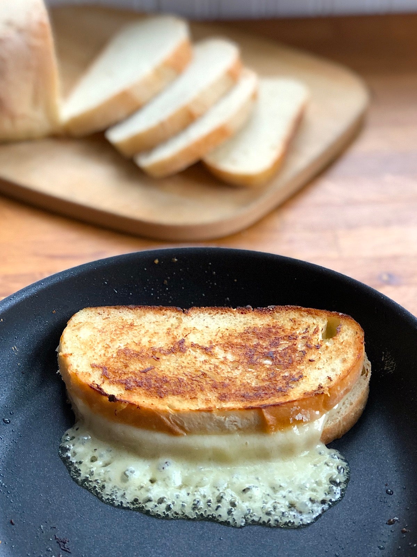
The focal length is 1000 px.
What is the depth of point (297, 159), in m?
0.74
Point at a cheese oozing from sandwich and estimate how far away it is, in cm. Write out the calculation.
Position in the image: (211, 462)
Opposite edges: (59, 451), (349, 473)
Size in pixels = √((349 − 59)² + (473 − 451)²) = 291 px
Actual size ≈ 13.7 cm
Distance = focal length × actual size / size in pixels = 1000 × 13.7 / 291 = 47.1 cm
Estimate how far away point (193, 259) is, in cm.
54.8
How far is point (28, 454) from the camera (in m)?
0.48
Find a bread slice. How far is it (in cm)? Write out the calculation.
Position in the image: (216, 368)
Opposite edges: (58, 359), (367, 373)
Size in pixels = √((367 − 58)² + (373 − 359)²) = 309 px
Actual size ≈ 15.5 cm
Distance = focal length × actual size / size in pixels = 1000 × 15.5 / 309 = 50.2 cm
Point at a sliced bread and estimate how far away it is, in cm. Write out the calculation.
Position in the image: (181, 99)
Opposite edges: (120, 151), (238, 48)
Size in pixels = √((238 − 120)² + (151 − 48)²) = 157 px
Actual size ≈ 11.6 cm
Distance = focal length × actual size / size in pixels = 1000 × 11.6 / 157 = 73.9 cm
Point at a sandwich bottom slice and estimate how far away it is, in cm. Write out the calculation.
Position in the image: (214, 409)
Opposite edges: (72, 402), (358, 415)
Size in pixels = √((358 − 72)² + (415 − 402)²) = 286 px
Actual size ≈ 13.8 cm
Distance = focal length × actual size / size in pixels = 1000 × 13.8 / 286 = 48.3 cm
